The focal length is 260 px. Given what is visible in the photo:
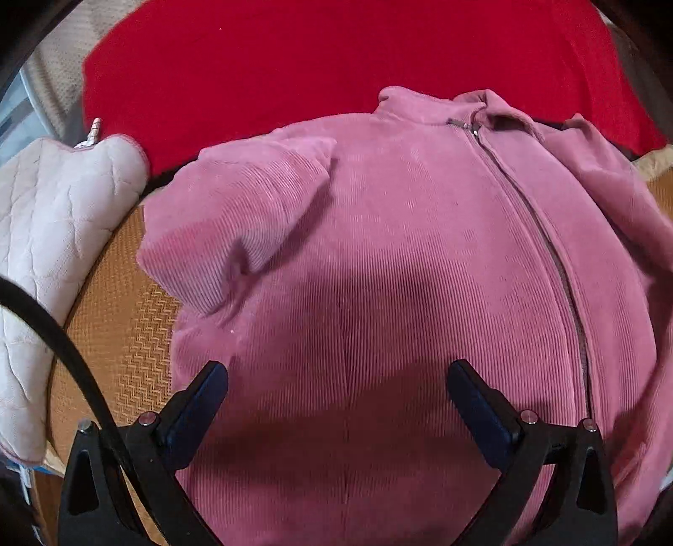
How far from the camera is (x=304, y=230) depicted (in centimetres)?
16.1

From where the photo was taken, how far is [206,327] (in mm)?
133

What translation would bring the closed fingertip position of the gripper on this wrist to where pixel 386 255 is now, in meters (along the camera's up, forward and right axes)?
(0.053, 0.011, 0.030)

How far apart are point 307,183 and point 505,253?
0.125m

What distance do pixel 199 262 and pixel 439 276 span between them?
0.123 m

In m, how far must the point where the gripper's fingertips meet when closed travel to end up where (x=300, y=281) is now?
0.044

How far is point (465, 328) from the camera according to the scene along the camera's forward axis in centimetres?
11.1

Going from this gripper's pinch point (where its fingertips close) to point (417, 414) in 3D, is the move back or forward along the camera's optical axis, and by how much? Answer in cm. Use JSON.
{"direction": "back", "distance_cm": 3.3}

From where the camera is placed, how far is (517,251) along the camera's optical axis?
4.72 inches

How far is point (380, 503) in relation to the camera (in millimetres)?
78

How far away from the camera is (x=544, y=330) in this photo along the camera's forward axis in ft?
0.312

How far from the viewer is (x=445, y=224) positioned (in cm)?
14.6

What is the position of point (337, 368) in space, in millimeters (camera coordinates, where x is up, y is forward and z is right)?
(-37, 115, 2)

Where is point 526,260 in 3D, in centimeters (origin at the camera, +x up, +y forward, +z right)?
(1.5, 11.5, 10.9)

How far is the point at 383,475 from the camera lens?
0.282ft

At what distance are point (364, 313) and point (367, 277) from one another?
0.070 feet

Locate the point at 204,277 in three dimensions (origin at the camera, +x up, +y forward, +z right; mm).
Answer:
(5, 119, -65)

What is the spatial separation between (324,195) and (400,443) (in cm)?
16.1

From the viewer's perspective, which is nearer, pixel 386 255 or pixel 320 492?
pixel 320 492

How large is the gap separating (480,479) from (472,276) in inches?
3.99

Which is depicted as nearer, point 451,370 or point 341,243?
point 451,370

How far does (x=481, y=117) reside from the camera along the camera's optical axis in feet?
0.595

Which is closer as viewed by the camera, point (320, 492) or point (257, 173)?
point (320, 492)

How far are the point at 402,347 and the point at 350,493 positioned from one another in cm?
7.1

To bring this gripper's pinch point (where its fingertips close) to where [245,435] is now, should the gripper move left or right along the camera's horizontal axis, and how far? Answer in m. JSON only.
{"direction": "left", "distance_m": 0.041}
